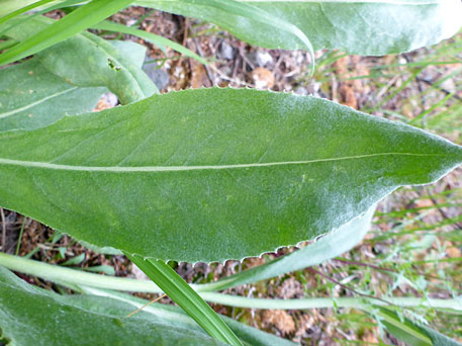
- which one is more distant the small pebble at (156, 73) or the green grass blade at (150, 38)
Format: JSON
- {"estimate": "small pebble"}
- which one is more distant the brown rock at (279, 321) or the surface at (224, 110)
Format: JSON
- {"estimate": "brown rock at (279, 321)"}
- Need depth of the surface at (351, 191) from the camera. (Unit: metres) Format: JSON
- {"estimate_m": 0.204}
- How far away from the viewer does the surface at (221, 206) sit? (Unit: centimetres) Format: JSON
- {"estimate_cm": 21.4}
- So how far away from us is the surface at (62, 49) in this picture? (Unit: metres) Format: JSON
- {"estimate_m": 0.260}
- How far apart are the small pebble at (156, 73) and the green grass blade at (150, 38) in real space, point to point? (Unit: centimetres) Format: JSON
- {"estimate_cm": 6.9}
